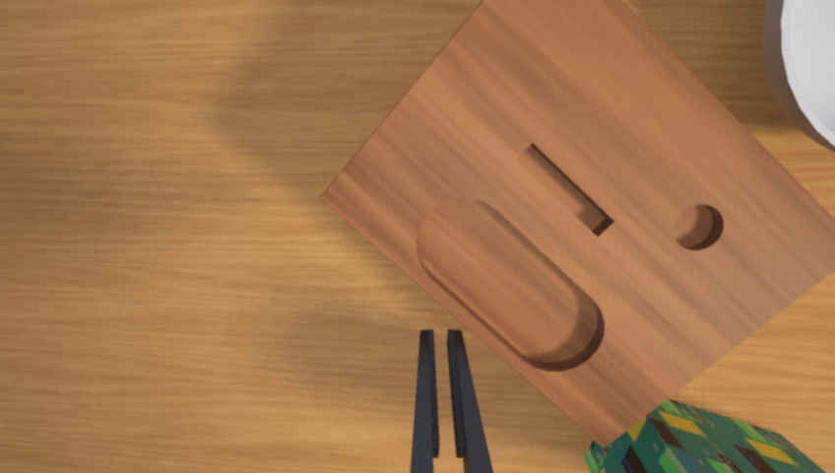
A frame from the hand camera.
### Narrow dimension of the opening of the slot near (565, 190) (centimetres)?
0.8 centimetres.

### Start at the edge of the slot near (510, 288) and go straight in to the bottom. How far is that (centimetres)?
0.7 centimetres.

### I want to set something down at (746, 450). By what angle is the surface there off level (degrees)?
90 degrees.

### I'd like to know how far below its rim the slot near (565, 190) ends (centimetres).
0.8 centimetres.

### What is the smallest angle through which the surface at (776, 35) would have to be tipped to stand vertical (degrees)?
12 degrees.

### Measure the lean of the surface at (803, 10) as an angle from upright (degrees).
87 degrees.

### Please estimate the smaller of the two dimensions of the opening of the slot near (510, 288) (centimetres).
3.8 centimetres.

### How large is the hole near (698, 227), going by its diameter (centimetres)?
1.7 centimetres.

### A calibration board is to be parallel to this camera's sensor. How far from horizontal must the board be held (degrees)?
13 degrees.

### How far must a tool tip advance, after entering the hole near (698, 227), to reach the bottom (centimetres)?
0.6 centimetres.

